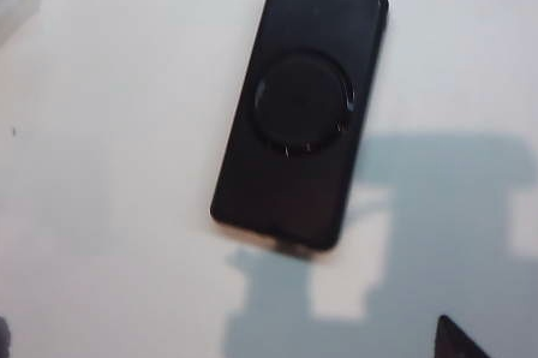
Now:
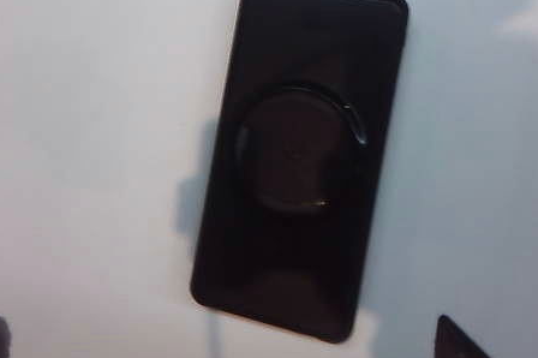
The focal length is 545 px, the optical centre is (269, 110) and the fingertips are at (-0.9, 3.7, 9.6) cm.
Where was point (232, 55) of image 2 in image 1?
[257, 33]
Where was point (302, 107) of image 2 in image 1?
[307, 68]
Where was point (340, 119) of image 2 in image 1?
[335, 77]
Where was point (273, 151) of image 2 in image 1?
[283, 98]
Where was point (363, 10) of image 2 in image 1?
[354, 1]
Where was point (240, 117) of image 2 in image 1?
[261, 73]
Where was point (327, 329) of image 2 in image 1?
[314, 237]
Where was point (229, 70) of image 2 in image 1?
[255, 43]
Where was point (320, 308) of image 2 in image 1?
[311, 220]
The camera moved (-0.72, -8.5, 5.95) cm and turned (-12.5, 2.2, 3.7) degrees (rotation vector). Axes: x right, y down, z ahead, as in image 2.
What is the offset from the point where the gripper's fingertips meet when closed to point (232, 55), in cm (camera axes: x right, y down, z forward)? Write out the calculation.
Same point in image 1: (257, 33)
Lens distortion: small
With the camera's turn undone = (257, 33) rotated by (12.5, -2.2, -3.7) degrees = (225, -93)
Disparity in y = -93 − 55 = -148 px
Pixels from centre = -93 − 110 = -203 px
Depth = (focal length × move down − pixels from centre × move ahead) ÷ disparity = (545 × (-8.5) − (-203) × 5.95) ÷ (-148) = (-4632.5 − (-1207.85)) ÷ (-148) = -3424.65 ÷ (-148) = 23.1 cm
Right of the camera = (x − centre x) × depth ÷ focal length = (232 − 269) × 23.1 ÷ 545 = -1.6 cm
Down from the camera = (y − centre y) × depth ÷ focal length = (55 − 110) × 23.1 ÷ 545 = -2.3 cm
From the fingertips = (right, down, depth) − fingertips = (-1.6, -2.3, 23.1) − (-0.9, 3.7, 9.6) = (-0.7, -6.0, 13.5) cm
Is that point where the fingertips would close? no
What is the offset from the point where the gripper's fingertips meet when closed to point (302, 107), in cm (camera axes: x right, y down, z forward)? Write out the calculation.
Same point in image 1: (307, 68)
Lens distortion: small
With the camera's turn undone = (307, 68) rotated by (12.5, -2.2, -3.7) degrees = (280, -57)
Disparity in y = -57 − 107 = -164 px
Pixels from centre = -57 − 110 = -167 px
Depth = (focal length × move down − pixels from centre × move ahead) ÷ disparity = (545 × (-8.5) − (-167) × 5.95) ÷ (-164) = (-4632.5 − (-993.65)) ÷ (-164) = -3638.85 ÷ (-164) = 22.2 cm
Right of the camera = (x − centre x) × depth ÷ focal length = (302 − 269) × 22.2 ÷ 545 = 1.3 cm
Down from the camera = (y − centre y) × depth ÷ focal length = (107 − 110) × 22.2 ÷ 545 = -0.1 cm
From the fingertips = (right, down, depth) − fingertips = (1.3, -0.1, 22.2) − (-0.9, 3.7, 9.6) = (2.2, -3.8, 12.6) cm
Is that point where the fingertips would close? no
